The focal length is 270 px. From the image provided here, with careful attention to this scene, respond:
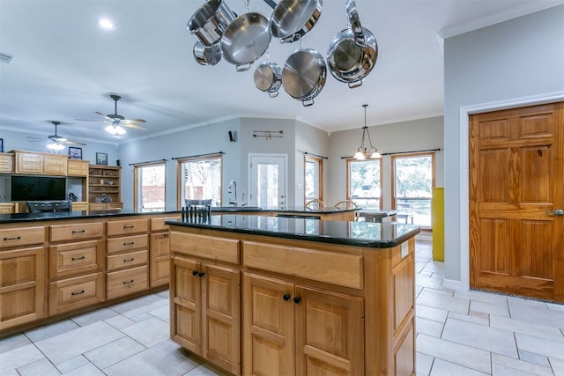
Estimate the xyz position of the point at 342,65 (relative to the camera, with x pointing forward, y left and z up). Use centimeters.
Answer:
(183, -40, 82)

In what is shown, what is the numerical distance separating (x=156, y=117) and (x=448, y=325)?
6350 mm

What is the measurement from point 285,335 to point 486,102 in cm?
308

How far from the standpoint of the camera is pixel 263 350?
4.76 feet

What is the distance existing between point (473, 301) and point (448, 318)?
57cm

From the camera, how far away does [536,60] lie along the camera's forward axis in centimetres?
264

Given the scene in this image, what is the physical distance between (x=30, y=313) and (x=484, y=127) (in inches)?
183

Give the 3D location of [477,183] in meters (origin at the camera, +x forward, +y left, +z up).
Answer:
(2.98, -2.13, 0.05)

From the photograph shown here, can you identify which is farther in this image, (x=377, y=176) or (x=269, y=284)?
(x=377, y=176)

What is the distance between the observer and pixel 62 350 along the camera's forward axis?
199 cm

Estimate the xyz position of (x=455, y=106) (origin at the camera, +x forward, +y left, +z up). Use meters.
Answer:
(3.04, -1.93, 0.91)

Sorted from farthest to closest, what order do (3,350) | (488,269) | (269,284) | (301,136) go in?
(301,136), (488,269), (3,350), (269,284)

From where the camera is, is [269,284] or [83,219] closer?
[269,284]

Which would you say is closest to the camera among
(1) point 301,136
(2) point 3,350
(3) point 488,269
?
(2) point 3,350

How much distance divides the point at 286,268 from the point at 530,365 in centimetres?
175

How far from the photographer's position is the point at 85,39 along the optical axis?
3.04 meters

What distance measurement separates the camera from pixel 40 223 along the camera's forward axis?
7.73ft

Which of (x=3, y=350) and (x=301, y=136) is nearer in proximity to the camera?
(x=3, y=350)

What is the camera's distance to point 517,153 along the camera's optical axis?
2.78 m

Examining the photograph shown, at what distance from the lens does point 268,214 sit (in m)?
3.96

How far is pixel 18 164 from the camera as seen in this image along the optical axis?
6.26 meters

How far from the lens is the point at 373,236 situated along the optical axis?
4.09 ft

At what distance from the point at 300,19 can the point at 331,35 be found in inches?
66.9
